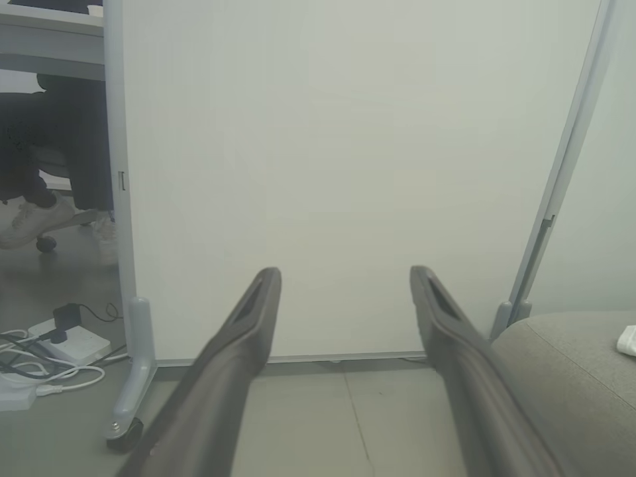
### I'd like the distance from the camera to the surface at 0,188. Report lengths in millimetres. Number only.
1099

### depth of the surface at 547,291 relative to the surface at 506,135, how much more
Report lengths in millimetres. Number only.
208

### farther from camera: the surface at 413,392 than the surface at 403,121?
Yes.

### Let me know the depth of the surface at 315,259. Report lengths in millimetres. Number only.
734

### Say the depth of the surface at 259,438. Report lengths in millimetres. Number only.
676

